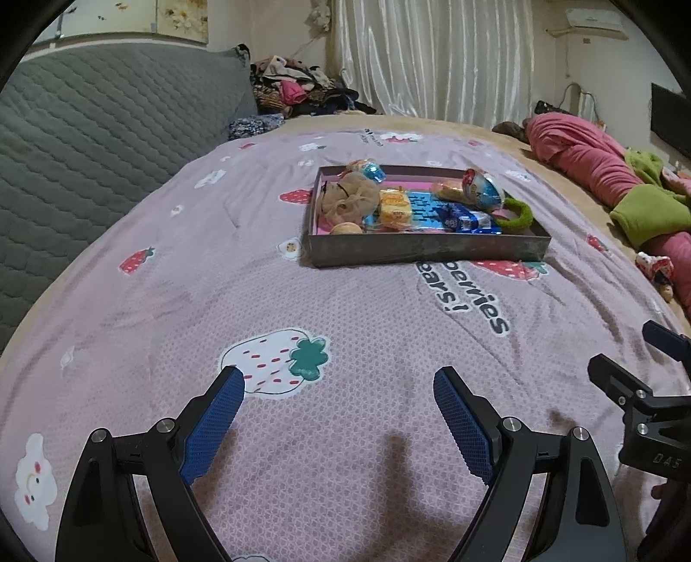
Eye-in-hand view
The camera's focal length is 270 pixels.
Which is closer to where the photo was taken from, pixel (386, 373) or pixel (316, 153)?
pixel (386, 373)
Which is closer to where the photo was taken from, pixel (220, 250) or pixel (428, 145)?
pixel (220, 250)
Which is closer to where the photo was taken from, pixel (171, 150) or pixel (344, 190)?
pixel (344, 190)
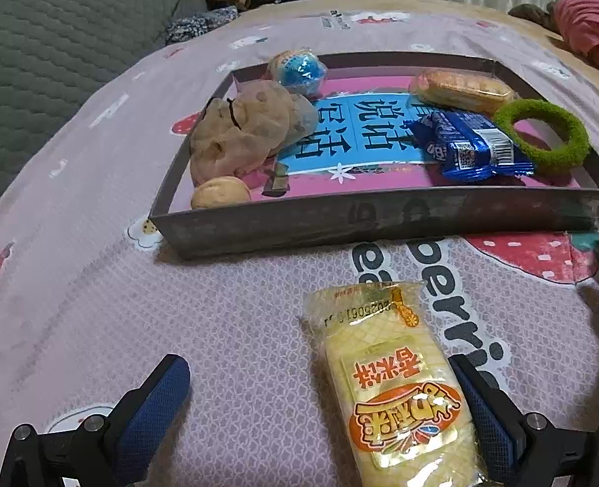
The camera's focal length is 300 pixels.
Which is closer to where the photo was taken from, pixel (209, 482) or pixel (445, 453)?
pixel (445, 453)
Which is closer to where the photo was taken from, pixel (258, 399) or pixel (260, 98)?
pixel (258, 399)
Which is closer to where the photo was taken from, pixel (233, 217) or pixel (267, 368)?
pixel (267, 368)
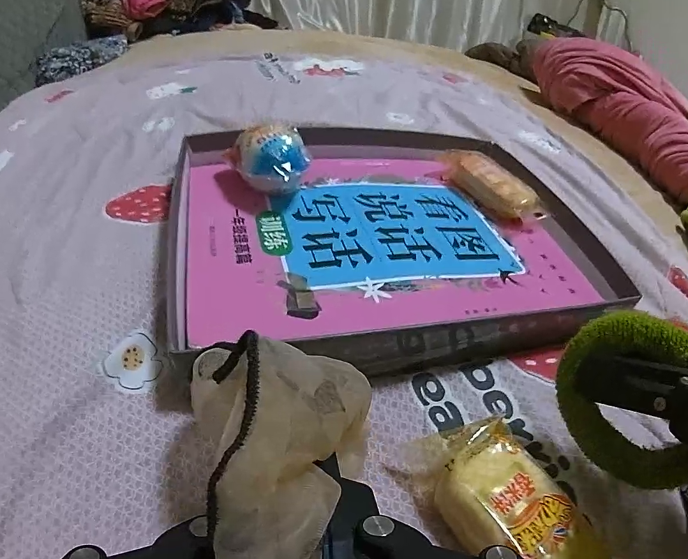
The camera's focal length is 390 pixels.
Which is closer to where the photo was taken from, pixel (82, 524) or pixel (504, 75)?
pixel (82, 524)
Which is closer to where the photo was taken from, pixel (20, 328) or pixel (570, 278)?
pixel (20, 328)
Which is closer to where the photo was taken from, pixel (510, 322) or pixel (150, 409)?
pixel (150, 409)
